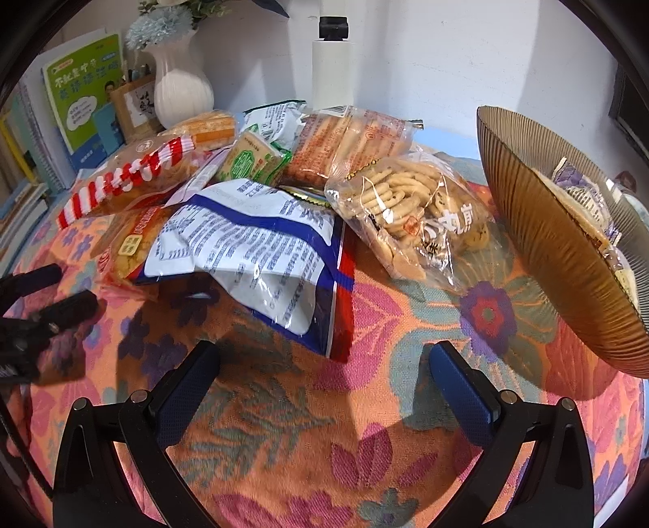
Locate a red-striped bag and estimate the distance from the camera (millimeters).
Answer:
(130, 179), 105 millimeters

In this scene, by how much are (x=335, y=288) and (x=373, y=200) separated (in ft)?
0.132

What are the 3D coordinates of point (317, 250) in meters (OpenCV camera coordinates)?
(-0.003, -0.008, 0.101)

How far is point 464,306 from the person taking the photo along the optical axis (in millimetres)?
119

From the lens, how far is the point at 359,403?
3.70 inches

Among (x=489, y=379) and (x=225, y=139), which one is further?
(x=225, y=139)

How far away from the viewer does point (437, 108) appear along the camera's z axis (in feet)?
0.863

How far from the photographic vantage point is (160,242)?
93mm

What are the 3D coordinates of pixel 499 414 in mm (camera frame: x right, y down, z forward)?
(54, 44, 54)

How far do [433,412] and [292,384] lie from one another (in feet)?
0.207

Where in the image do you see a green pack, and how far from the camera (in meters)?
(248, 161), 0.148 meters

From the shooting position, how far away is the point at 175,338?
0.109 meters

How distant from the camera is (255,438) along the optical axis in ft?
0.275

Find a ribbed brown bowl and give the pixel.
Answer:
(544, 244)

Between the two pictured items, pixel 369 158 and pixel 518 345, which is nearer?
pixel 518 345

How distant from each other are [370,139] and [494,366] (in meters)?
0.151

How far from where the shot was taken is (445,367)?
88mm

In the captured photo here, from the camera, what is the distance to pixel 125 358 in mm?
99

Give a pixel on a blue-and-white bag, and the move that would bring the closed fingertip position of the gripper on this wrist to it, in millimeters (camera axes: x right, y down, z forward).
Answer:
(260, 252), offset (-25, -44, -40)

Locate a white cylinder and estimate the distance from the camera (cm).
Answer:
[333, 65], 19.4 cm

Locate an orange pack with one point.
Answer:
[345, 142]

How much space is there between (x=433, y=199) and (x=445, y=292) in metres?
0.052

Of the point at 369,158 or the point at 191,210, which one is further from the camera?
the point at 369,158
